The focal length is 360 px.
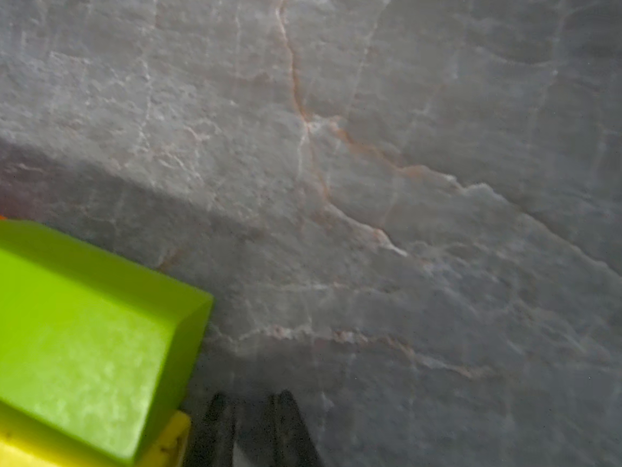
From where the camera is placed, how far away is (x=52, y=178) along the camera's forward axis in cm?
9.9

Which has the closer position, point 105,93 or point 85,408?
point 85,408

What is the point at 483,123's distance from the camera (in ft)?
0.342

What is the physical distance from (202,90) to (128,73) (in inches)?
0.95

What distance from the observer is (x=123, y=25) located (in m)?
0.100

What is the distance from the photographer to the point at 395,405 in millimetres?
103

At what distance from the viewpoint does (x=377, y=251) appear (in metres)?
0.103

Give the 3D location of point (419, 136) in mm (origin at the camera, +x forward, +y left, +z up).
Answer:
(103, -28, 25)

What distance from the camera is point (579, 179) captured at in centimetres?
10.5

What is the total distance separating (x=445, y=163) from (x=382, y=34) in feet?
0.123

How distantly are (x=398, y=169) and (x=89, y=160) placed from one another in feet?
0.295

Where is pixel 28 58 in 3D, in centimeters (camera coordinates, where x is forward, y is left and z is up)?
(9.9, 9.0, 5.2)

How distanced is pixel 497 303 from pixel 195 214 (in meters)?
0.082

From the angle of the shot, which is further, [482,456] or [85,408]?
[482,456]

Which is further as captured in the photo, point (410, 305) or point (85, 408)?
point (410, 305)

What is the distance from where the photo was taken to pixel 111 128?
0.329 feet

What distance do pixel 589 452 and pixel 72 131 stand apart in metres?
0.159

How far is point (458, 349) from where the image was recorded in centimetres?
10.3

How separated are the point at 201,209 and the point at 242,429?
5.8 centimetres

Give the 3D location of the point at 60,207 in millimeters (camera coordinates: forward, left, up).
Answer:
(99, 76, 7)

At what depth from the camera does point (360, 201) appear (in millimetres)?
103
